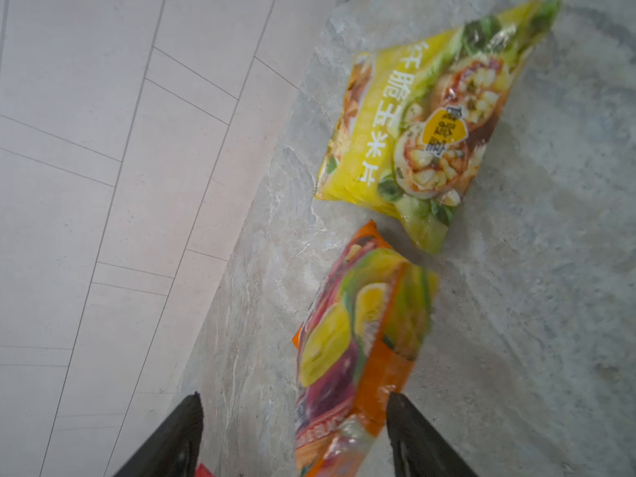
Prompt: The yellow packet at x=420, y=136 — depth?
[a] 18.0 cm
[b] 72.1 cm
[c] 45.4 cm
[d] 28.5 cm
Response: [a]

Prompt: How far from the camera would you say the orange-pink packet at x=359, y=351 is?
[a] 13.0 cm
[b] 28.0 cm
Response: [a]

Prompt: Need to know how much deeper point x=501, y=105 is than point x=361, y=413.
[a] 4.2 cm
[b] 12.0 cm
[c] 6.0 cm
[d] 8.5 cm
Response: [a]

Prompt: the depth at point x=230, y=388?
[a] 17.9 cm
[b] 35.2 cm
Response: [b]

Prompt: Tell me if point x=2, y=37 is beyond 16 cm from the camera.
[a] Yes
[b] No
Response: [a]

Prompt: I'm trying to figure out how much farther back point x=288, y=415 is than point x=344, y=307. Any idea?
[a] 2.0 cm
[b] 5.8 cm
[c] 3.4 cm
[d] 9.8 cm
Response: [d]

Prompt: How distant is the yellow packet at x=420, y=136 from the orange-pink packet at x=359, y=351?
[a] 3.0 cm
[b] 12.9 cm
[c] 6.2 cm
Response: [b]

